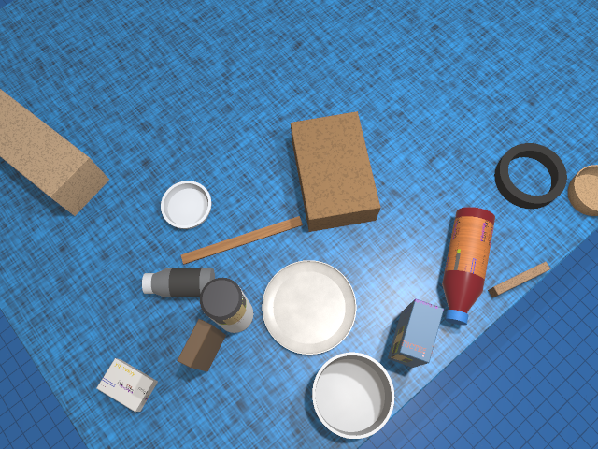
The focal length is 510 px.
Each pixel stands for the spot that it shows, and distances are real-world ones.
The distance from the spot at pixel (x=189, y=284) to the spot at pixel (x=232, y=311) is 13.2 cm.
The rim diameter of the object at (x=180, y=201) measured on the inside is 7.0 cm.
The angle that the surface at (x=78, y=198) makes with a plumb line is 0 degrees.
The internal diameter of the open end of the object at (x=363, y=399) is 9.7 cm.
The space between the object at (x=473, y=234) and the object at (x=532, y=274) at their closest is 1.5 cm.
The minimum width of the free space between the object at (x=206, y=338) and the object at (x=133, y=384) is 5.7 cm.
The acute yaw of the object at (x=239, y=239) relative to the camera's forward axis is 75 degrees.
